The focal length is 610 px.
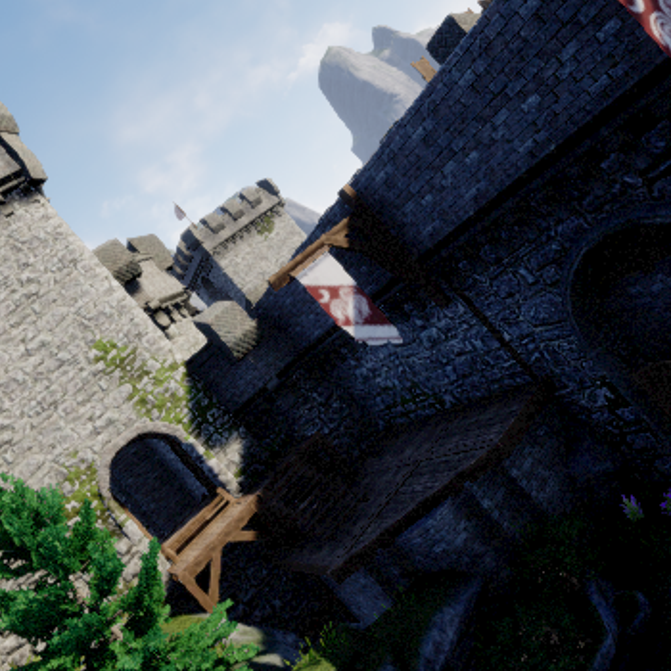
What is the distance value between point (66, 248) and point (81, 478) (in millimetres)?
8231

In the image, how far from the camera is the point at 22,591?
13.0 meters

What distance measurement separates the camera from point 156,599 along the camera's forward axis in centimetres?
1476

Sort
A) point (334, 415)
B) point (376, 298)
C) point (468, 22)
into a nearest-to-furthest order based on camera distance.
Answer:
1. point (468, 22)
2. point (376, 298)
3. point (334, 415)

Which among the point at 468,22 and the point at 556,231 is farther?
the point at 468,22

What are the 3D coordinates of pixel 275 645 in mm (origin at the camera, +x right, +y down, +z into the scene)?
(-1566, 8188, 17513)

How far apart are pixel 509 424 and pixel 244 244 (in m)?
49.4

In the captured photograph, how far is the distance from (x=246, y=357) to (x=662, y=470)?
13990 millimetres

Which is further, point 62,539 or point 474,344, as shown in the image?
point 474,344

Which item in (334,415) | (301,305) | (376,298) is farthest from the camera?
(334,415)

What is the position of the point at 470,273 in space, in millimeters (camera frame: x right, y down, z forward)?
(3401, -1601, 15113)

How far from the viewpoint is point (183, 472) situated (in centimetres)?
2759

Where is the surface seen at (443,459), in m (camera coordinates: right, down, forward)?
(2.89, 3.18, 16.47)

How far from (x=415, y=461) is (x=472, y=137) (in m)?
9.79

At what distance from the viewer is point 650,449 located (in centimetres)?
1474

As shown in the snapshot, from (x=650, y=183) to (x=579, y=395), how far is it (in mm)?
6433

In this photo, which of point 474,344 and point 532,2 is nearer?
point 532,2

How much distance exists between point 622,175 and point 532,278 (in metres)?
3.60

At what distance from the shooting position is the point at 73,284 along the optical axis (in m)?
22.7

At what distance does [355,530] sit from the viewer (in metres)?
17.2

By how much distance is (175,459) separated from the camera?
26.9 meters

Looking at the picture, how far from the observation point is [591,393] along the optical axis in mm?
14915

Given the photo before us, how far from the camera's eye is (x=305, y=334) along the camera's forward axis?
22481mm
